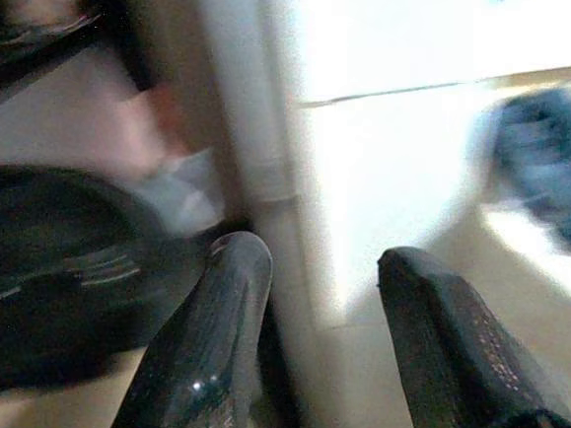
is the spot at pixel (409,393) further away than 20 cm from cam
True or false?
false
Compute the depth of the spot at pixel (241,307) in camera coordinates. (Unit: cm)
7.0 cm
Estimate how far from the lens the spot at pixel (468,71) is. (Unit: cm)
29.4 cm
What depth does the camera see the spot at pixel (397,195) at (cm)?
35.7 cm
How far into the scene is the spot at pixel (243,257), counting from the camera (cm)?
8.3 cm
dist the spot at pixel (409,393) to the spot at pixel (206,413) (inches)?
1.6 in
